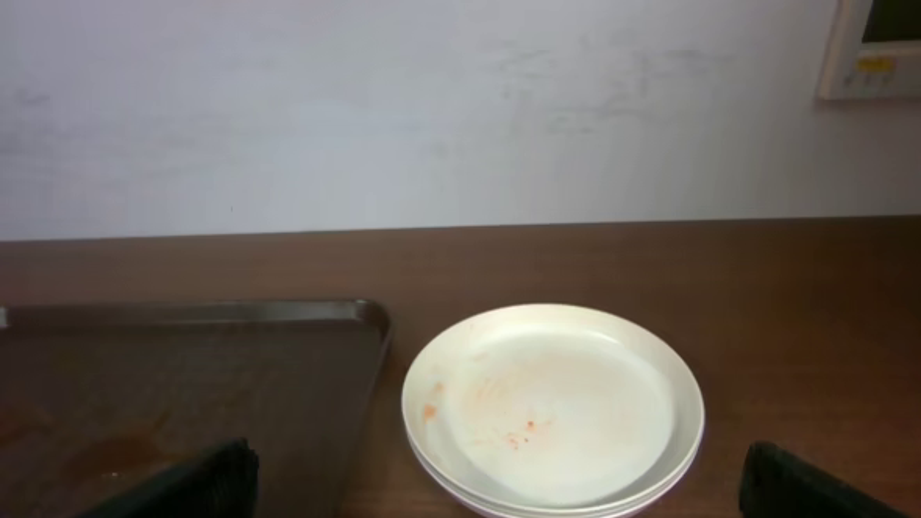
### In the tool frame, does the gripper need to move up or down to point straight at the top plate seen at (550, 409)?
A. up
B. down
B

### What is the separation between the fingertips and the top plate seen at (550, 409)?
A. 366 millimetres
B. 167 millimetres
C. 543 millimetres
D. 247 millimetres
D

